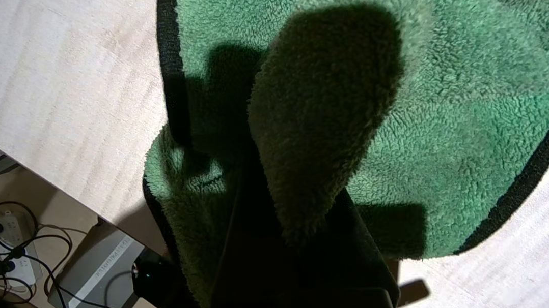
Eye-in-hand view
- how much further back is the spot at pixel column 129, row 61 compared to the spot at pixel column 180, row 65
Use meters.
- Around 0.027 metres, I think.
- Depth order question: does the spot at pixel column 141, row 101 come after the spot at pixel column 173, row 212 going away from the camera?
- Yep.
- Where along the depth axis is the spot at pixel column 173, row 34, counting from the camera (meters)?
- Estimated at 0.119 metres.
- At what distance from the camera does the spot at pixel column 454, row 216 appear (meters)?
- That's 0.135 metres.
